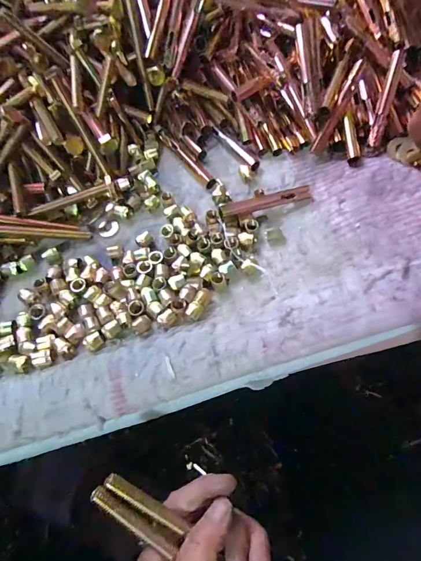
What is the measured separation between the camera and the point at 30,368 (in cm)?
25.9

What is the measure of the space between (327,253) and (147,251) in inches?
5.82

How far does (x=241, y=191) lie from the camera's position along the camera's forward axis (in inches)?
12.94

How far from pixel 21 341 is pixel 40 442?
7.4 centimetres

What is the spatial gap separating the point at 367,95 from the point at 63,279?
0.322 meters

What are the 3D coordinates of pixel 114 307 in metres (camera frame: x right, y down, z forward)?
(-0.074, 0.021, 0.276)

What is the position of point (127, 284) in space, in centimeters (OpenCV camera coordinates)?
(-6.6, 0.3, 28.1)

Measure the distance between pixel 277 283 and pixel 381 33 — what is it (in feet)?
0.844

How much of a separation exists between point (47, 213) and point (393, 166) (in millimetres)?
313

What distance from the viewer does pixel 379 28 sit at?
32.8cm

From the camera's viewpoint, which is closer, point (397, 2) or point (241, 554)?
point (241, 554)

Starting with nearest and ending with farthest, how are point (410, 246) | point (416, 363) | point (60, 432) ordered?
1. point (60, 432)
2. point (410, 246)
3. point (416, 363)

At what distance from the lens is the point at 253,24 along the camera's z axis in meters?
0.346

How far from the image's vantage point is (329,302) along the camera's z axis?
0.262 metres

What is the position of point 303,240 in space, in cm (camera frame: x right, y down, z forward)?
(7.8, -3.3, 29.9)

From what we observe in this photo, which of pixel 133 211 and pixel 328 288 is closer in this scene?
pixel 328 288

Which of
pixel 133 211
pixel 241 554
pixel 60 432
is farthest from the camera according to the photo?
pixel 133 211

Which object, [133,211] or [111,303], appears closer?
[111,303]

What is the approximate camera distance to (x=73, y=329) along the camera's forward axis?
270mm

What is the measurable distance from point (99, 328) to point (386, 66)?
342 mm

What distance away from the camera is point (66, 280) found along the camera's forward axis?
0.954ft

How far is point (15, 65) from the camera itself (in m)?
0.340

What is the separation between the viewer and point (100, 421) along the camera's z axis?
0.814 feet
